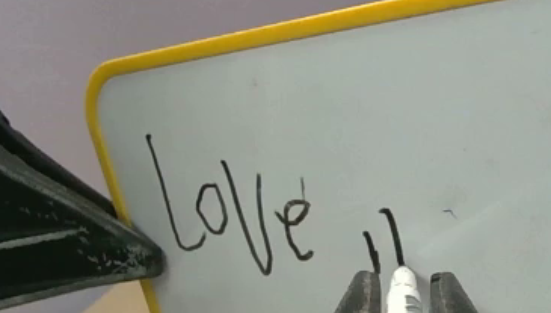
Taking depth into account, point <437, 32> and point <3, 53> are 21in apart.
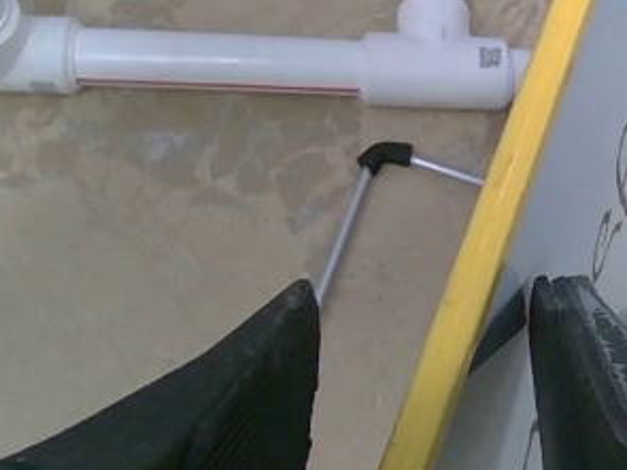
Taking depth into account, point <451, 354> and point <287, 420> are 1in apart.
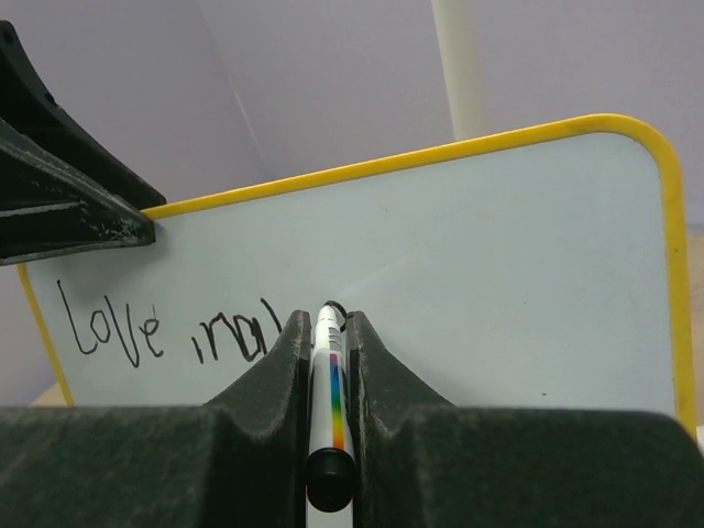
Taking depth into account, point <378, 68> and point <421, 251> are 21in apart.
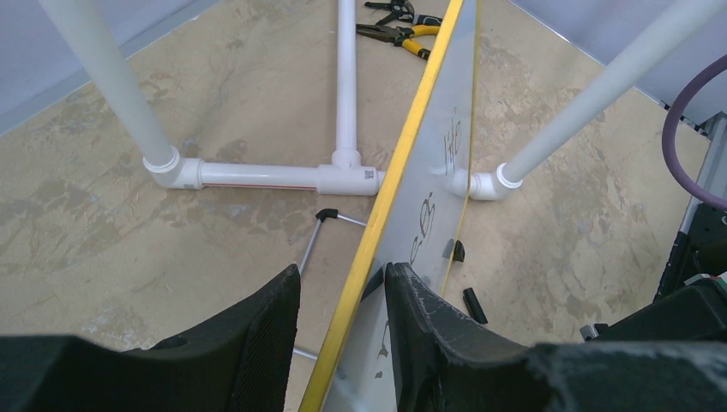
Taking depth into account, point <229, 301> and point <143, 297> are 3in apart.
